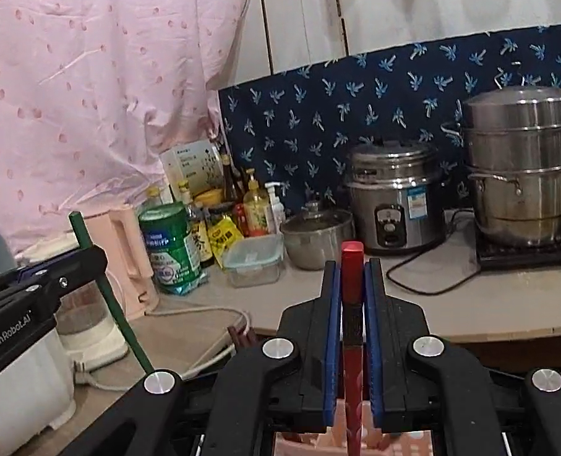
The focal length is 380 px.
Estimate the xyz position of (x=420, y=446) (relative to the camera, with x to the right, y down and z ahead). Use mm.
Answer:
(125, 223, 319)

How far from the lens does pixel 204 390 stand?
77 mm

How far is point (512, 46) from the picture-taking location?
82.8cm

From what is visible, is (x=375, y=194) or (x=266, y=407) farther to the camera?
(x=375, y=194)

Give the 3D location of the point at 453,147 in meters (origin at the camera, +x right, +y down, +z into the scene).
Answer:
(0.497, -0.229, 1.015)

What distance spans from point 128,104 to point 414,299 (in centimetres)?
89.3

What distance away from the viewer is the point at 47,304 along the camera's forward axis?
14.5 cm

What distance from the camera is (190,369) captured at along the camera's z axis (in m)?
0.596

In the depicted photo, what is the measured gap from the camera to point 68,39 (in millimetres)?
753

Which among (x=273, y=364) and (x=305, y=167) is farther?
(x=305, y=167)

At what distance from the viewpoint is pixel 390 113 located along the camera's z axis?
3.477 feet

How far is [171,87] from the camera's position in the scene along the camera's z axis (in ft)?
3.582

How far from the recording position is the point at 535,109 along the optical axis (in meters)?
0.571

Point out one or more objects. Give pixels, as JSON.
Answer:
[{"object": "green chopstick", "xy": [111, 302]}, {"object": "red chopstick", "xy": [353, 413]}]

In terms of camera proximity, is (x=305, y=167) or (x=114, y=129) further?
(x=305, y=167)

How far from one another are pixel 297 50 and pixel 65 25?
78.8 centimetres

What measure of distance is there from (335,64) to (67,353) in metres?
1.036

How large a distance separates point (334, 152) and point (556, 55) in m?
0.756
